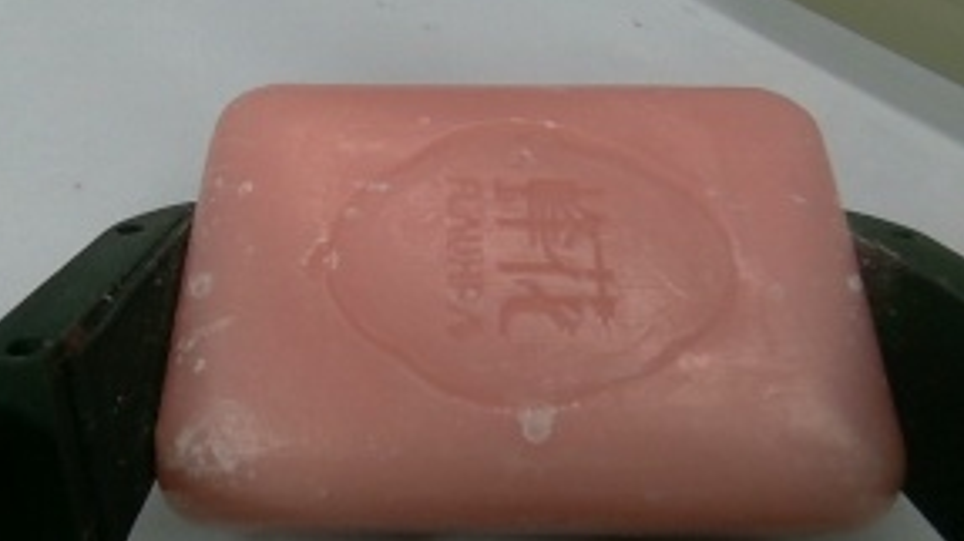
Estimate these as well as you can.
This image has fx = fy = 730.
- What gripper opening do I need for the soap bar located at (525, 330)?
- 47 millimeters, roughly.
